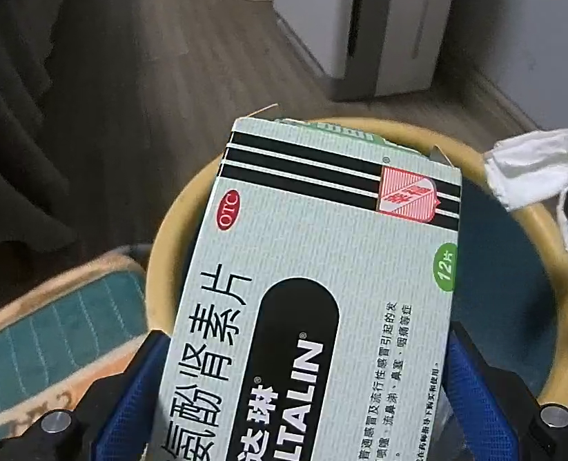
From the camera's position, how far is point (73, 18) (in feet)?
3.527

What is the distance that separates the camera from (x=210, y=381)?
98mm

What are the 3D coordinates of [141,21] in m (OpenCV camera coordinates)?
(-0.402, -0.574, 1.026)

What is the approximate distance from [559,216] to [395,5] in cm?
61.7

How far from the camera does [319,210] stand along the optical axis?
112 mm

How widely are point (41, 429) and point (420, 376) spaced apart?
8.9 centimetres

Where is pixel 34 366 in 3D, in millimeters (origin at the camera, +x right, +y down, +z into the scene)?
(-149, 81, 212)

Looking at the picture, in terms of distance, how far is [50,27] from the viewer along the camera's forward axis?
28.13 inches

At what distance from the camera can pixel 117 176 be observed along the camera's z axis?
64.4 centimetres

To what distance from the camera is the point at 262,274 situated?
106 mm

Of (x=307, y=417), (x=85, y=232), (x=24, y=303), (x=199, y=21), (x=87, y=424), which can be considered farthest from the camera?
(x=199, y=21)

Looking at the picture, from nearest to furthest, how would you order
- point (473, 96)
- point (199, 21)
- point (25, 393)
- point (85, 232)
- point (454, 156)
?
point (25, 393) → point (454, 156) → point (85, 232) → point (473, 96) → point (199, 21)

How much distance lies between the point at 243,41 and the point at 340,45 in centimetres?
33.4

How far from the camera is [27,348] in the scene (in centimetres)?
21.8

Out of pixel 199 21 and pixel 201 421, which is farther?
pixel 199 21

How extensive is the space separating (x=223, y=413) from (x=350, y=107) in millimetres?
735

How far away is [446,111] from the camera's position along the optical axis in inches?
30.33

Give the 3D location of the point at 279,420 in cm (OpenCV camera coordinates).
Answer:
(-0.2, 4.6, 9.5)

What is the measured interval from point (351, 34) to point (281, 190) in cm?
65.2

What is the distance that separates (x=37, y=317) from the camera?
0.231m

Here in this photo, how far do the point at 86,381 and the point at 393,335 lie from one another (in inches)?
7.27

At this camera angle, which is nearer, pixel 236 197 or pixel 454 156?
pixel 236 197

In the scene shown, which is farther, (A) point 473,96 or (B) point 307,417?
(A) point 473,96
